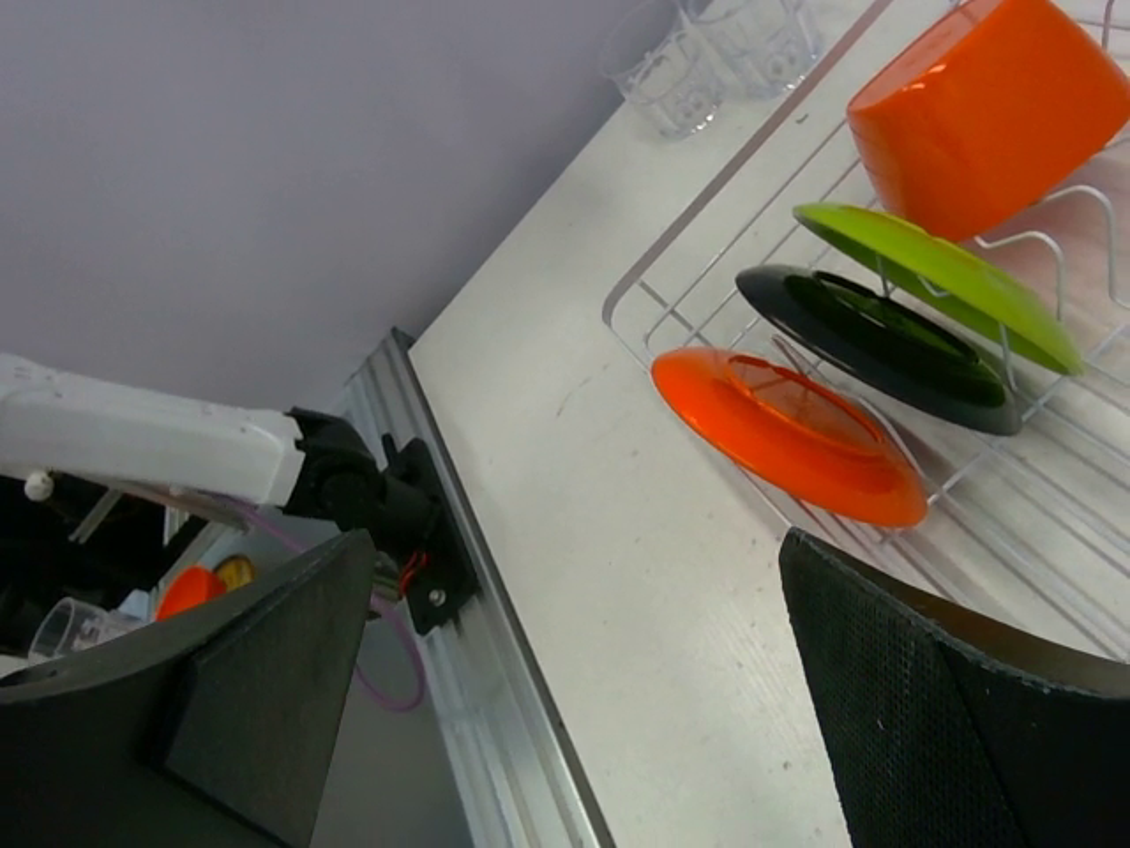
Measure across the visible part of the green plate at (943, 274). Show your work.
Physical size ≈ 12.3 cm
Edge pixels: (818, 203), (1080, 353)
Apparent size = √((1080 - 818)² + (353 - 203)²) = 302 px
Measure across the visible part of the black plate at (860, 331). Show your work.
Physical size ≈ 13.5 cm
Edge pixels: (749, 270), (1019, 417)
Apparent size = √((1019 - 749)² + (417 - 270)²) = 307 px
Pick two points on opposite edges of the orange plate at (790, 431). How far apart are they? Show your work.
Physical size ≈ 14.0 cm
Edge pixels: (658, 358), (925, 506)
Apparent size = √((925 - 658)² + (506 - 358)²) = 305 px
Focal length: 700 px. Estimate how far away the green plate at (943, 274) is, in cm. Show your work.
Distance from the camera = focal length × physical size / apparent size = 700 × 12.3 / 302 = 28.5 cm
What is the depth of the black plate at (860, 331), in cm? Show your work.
Distance from the camera = focal length × physical size / apparent size = 700 × 13.5 / 307 = 30.8 cm
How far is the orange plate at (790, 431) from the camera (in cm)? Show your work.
Distance from the camera = focal length × physical size / apparent size = 700 × 14.0 / 305 = 32.1 cm
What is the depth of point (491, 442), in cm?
62.9
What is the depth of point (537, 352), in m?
0.639
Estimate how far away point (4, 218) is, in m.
0.612
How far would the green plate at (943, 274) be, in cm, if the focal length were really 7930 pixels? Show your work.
Distance from the camera = focal length × physical size / apparent size = 7930 × 12.3 / 302 = 323.0 cm
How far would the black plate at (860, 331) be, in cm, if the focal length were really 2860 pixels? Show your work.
Distance from the camera = focal length × physical size / apparent size = 2860 × 13.5 / 307 = 125.8 cm
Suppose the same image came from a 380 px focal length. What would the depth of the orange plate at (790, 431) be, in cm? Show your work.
Distance from the camera = focal length × physical size / apparent size = 380 × 14.0 / 305 = 17.4 cm
